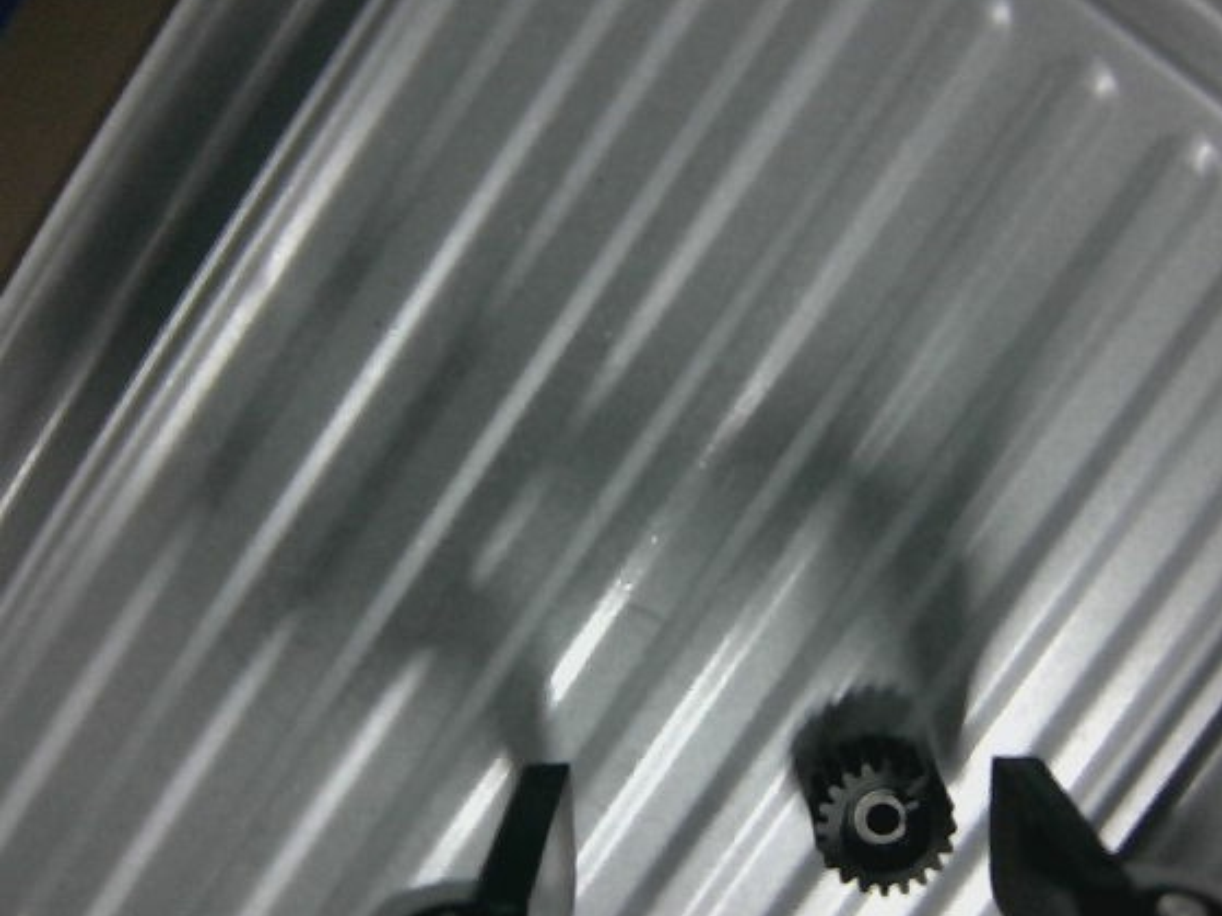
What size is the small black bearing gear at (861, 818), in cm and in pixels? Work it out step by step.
Real span ≈ 2.1 cm
Endpoints: (813, 827), (949, 803)
Apparent span = √((949 − 813)² + (827 − 803)²) = 138 px
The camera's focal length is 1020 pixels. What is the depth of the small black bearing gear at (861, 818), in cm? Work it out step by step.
Depth = focal length × real span ÷ apparent span = 1020 × 2.1 ÷ 138 = 15.5 cm
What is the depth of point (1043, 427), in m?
0.16
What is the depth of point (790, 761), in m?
0.16
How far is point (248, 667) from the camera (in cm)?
15.7
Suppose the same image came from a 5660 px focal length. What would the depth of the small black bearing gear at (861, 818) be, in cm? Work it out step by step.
Depth = focal length × real span ÷ apparent span = 5660 × 2.1 ÷ 138 = 86.1 cm
